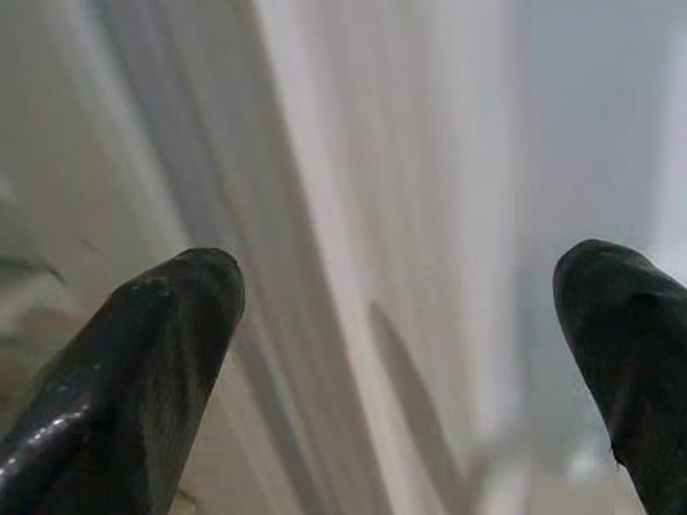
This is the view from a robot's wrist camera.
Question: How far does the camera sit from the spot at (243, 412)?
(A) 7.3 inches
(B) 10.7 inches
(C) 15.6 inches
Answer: B

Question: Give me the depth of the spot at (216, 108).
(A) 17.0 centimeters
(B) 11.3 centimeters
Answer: A

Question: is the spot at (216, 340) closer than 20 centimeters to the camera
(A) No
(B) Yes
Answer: B

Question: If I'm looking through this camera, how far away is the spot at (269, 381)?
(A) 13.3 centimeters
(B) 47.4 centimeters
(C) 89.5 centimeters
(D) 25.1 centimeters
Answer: D

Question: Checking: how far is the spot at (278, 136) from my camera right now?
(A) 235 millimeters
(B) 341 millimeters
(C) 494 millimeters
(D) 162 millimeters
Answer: D

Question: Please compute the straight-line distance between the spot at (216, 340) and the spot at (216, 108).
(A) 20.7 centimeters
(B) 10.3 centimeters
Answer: B

